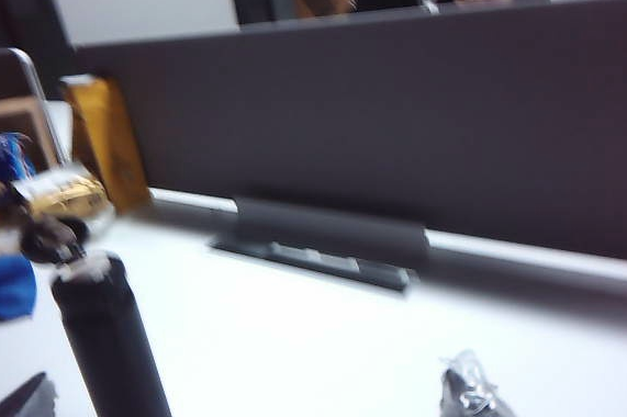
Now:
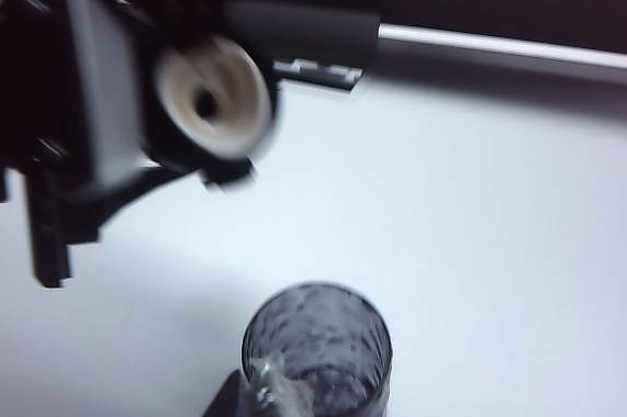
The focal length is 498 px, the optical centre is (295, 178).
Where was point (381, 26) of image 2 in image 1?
[428, 236]
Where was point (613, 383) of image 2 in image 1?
out of view
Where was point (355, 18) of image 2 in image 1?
[405, 229]
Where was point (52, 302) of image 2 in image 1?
out of view
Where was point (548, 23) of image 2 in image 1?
[576, 239]
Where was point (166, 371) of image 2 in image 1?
out of view
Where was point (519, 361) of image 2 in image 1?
out of view
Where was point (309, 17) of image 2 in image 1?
[365, 225]
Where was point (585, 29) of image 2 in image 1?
[611, 245]
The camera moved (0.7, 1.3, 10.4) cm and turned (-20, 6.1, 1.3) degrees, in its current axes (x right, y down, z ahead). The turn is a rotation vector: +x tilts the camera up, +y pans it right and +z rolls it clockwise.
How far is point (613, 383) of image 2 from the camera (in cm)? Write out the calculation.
Match in image 1: out of view, so can't triangulate
Estimated depth ≈ 32.0 cm
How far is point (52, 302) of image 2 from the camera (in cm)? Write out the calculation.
Match in image 1: out of view, so can't triangulate
Estimated depth ≈ 41.1 cm
